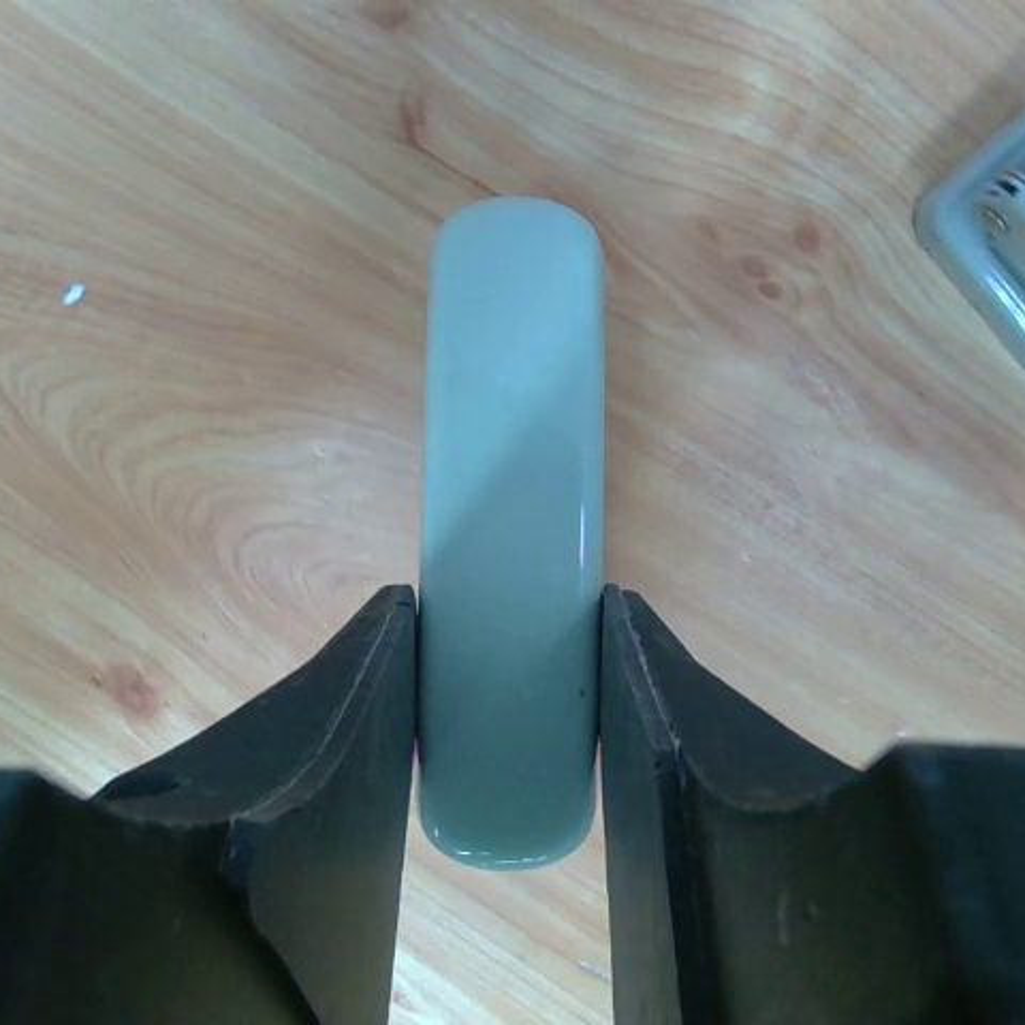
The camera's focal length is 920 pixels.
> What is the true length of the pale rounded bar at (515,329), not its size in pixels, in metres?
I'd put the pale rounded bar at (515,329) at 0.101 m.
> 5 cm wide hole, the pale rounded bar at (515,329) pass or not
Yes
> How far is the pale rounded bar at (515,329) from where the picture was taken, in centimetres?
13.9 cm.
